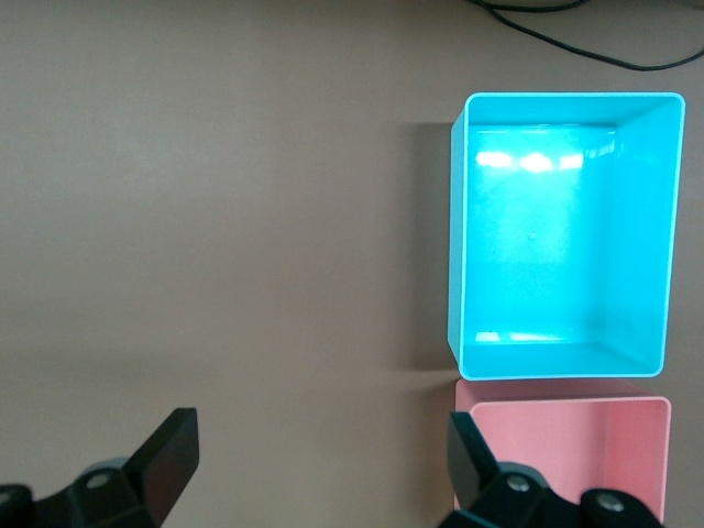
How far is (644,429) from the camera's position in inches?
21.20

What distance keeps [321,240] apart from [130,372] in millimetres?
321

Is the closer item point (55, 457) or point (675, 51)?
point (675, 51)

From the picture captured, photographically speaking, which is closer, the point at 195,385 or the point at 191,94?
the point at 191,94

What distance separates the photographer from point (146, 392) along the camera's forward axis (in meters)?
0.59

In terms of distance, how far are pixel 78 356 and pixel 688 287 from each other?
0.84 metres

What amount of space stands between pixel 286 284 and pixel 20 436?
432 mm

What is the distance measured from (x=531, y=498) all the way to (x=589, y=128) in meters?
0.58

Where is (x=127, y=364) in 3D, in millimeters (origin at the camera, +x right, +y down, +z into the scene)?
(-313, 136, 581)

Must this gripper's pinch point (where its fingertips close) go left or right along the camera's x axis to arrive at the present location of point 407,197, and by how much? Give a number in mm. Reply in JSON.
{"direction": "right", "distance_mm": 80}

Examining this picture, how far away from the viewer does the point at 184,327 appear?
0.58 meters

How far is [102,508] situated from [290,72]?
21.13 inches

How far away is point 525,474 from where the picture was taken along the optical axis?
0.11 metres

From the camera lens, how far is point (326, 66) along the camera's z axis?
1.769ft

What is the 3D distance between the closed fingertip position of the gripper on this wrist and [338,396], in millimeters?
445

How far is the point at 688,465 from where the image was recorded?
612 millimetres

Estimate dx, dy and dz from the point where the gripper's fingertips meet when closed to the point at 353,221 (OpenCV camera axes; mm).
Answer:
(10, -118, 399)

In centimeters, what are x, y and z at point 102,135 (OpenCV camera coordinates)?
(-32.5, -16.8, 54.4)

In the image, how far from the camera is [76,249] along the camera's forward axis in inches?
22.07

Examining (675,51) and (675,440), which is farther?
(675,440)

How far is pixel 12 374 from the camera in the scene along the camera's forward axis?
579mm

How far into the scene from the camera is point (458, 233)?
0.51 m

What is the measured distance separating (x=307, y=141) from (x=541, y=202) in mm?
320

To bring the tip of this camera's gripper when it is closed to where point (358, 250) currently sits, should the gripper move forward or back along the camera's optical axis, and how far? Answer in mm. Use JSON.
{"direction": "forward", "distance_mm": 404}

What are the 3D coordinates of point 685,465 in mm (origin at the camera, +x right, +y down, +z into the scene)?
(480, 290, 612)
